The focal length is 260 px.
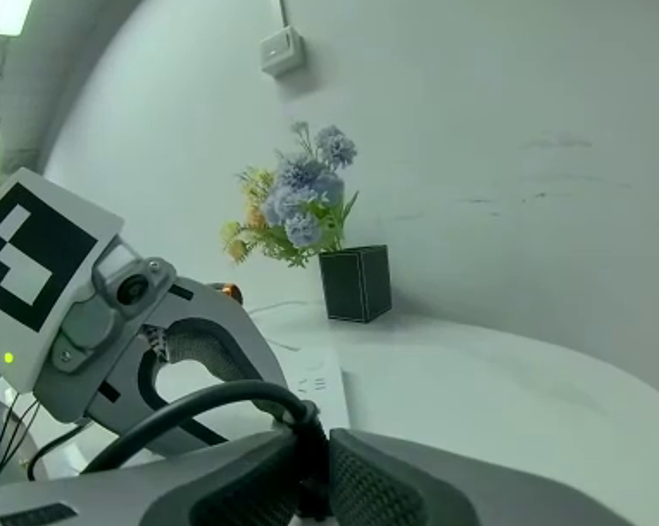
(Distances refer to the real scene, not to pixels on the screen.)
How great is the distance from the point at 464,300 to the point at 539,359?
0.23m

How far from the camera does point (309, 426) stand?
98mm

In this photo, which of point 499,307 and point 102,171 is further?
point 102,171

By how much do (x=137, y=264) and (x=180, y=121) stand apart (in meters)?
0.85

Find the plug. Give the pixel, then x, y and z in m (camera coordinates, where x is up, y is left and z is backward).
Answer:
(309,483), at (-0.102, 0.008, -0.095)

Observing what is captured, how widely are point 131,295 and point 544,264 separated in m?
0.56

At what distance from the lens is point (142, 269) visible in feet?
0.37

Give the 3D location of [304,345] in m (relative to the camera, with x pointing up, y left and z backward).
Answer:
(-0.121, 0.036, -0.367)

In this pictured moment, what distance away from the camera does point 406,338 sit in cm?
35.0

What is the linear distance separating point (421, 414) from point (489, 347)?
157mm

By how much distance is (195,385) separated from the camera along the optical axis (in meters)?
0.28

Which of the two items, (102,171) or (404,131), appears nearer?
(404,131)

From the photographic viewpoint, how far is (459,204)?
45.3cm

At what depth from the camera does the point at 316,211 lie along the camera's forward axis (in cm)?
32.9

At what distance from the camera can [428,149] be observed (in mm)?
461

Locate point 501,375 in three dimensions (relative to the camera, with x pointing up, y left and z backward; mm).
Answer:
(-109, -178, -225)

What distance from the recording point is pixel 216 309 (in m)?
0.15

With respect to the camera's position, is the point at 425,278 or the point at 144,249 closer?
the point at 425,278
